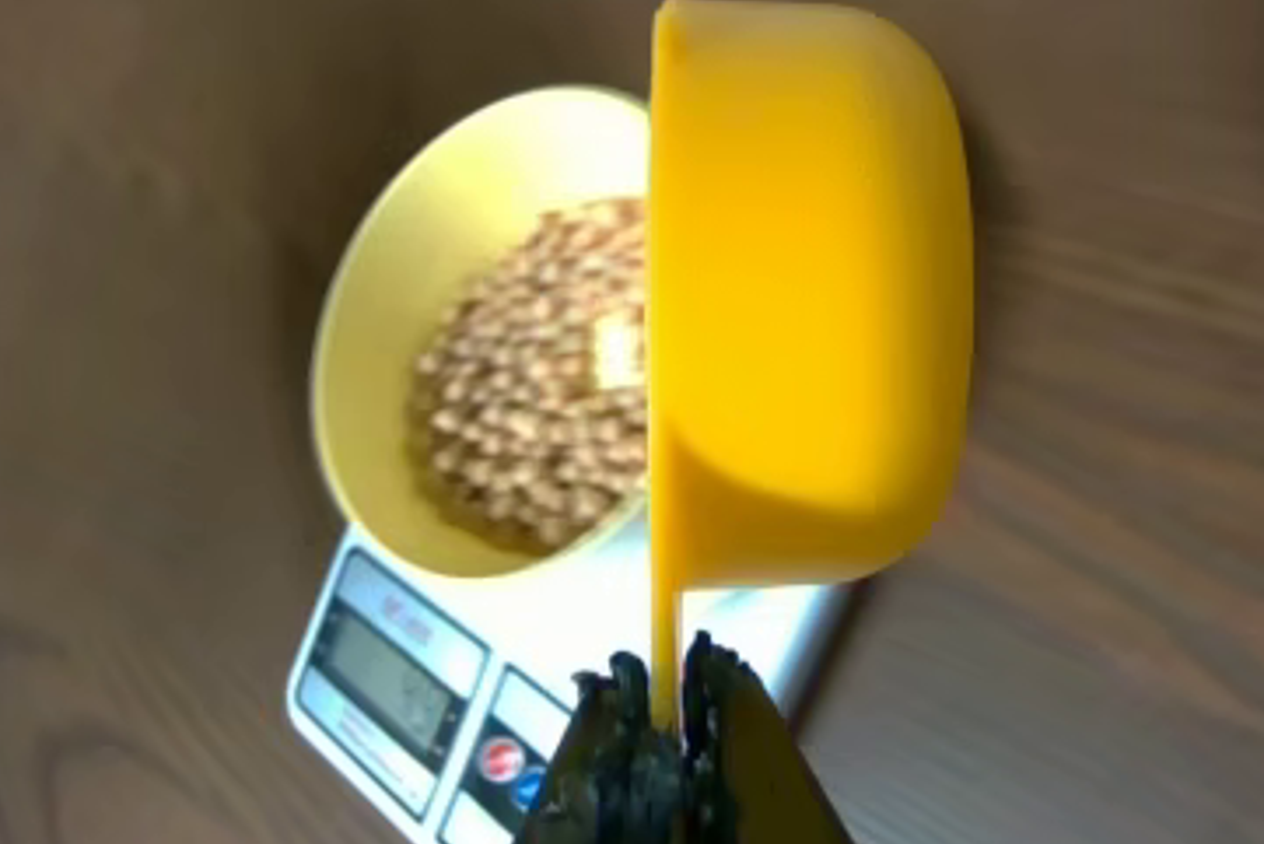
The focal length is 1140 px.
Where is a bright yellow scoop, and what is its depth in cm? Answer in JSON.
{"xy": [810, 190], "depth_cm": 9.7}
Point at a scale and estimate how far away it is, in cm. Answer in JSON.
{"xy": [428, 688], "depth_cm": 32.9}
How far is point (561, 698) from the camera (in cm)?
30.1
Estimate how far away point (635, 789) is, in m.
0.078
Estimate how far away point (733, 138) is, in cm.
9.8
